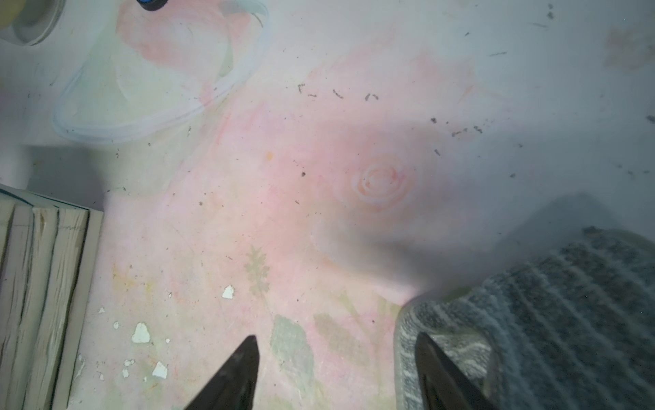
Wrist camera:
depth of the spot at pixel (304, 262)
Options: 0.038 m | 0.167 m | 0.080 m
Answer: 0.167 m
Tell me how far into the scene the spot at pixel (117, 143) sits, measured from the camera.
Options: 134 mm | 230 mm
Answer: 230 mm
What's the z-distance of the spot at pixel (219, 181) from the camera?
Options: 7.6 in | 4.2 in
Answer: 7.6 in
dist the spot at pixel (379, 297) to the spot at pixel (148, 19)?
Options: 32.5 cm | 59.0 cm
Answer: 32.5 cm
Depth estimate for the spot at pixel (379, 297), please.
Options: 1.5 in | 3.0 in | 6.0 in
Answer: 6.0 in
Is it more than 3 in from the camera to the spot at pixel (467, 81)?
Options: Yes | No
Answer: Yes
